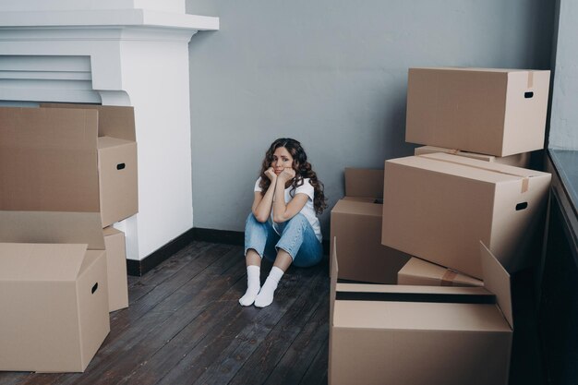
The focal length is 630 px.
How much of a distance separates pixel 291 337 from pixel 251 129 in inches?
50.3

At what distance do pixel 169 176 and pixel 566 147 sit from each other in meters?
1.87

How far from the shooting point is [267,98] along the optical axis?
3.23 m

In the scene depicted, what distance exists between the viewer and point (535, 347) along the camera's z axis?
223 centimetres

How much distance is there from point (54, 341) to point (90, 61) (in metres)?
1.26

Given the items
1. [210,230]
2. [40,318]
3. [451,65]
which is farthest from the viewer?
[210,230]

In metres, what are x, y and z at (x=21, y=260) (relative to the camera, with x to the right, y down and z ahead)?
(-0.88, 0.23, 2.08)

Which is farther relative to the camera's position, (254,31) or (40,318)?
(254,31)

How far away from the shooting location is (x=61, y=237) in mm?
2215

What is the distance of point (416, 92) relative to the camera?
2611 millimetres

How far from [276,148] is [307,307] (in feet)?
2.65

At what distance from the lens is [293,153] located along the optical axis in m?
3.03

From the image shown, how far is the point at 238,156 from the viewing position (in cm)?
335

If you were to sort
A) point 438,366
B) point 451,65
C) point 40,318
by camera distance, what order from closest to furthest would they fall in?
point 438,366, point 40,318, point 451,65

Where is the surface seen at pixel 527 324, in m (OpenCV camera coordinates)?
(0.91, 0.50, 2.40)

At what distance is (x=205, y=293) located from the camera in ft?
9.23

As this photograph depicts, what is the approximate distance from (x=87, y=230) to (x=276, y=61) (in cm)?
139

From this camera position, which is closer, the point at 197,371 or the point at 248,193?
the point at 197,371

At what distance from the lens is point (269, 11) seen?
313 centimetres

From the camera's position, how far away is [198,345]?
7.63ft

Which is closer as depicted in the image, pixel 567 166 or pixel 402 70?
pixel 567 166

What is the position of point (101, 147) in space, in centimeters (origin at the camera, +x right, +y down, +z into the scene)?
(-75, -18, 252)

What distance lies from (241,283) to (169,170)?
2.41ft
